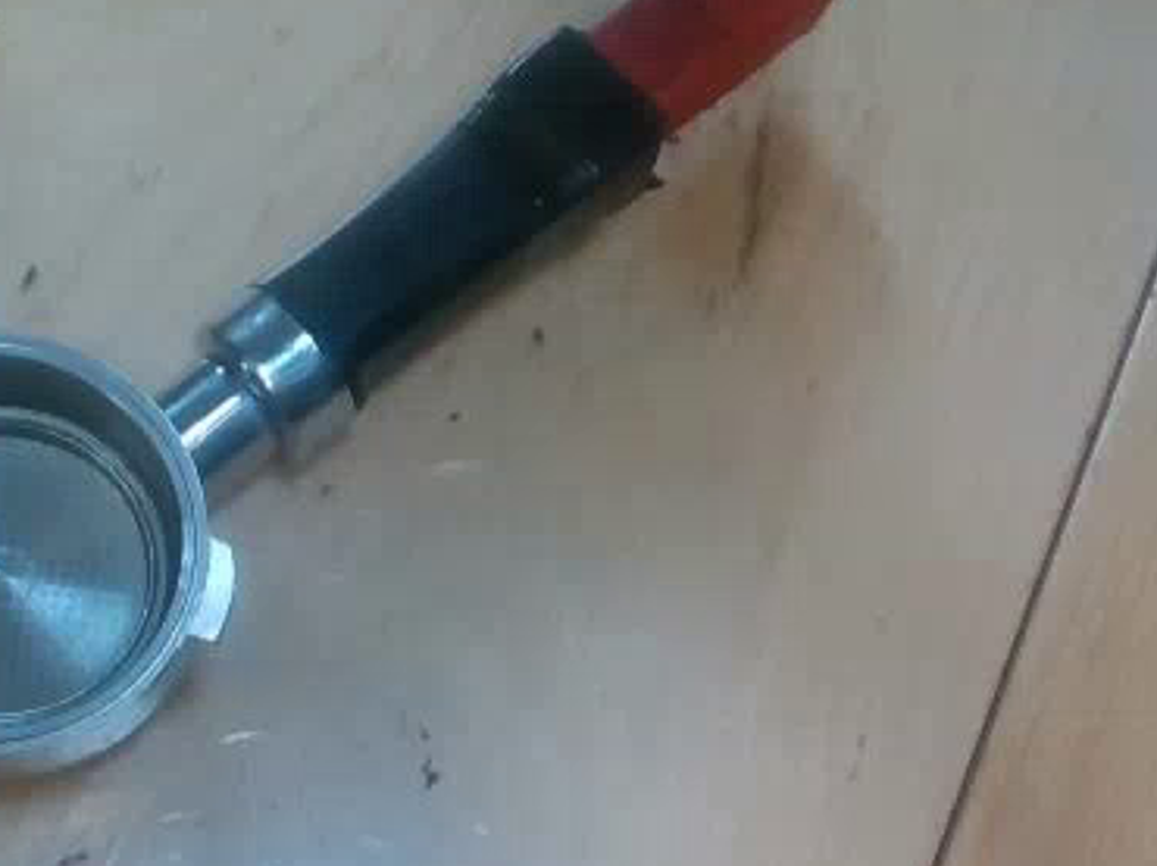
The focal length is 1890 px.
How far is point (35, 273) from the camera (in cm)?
31.3
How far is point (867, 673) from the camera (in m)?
0.316
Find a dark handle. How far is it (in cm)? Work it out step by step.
Location: (564, 132)
Opposite edges: (319, 344), (626, 82)
Size in pixels = √((626 - 319)² + (344 - 82)²) = 404 px
Real size ≈ 6.8 cm
Distance = focal length × real size / size in pixels = 1890 × 6.8 / 404 = 31.8 cm
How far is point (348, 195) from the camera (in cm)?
32.7
